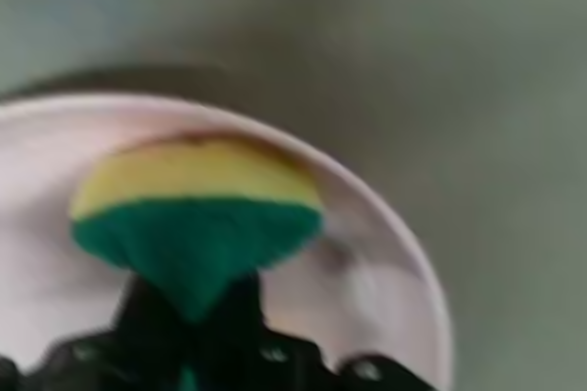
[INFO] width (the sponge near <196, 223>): 2.1 in
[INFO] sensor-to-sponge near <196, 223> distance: 5.2 in
